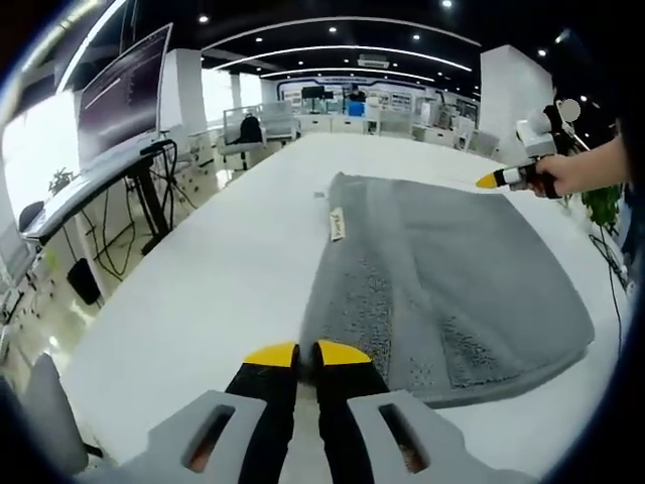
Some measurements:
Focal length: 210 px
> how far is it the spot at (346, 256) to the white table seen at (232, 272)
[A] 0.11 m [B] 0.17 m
A
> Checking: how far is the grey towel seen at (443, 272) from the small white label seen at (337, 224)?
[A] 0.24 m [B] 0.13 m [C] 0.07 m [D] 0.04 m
B
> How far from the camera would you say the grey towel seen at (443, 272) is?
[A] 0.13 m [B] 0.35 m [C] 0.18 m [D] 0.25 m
C
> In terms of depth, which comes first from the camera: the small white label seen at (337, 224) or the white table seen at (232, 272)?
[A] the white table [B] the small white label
A
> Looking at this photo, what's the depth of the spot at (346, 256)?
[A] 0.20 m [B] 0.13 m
A
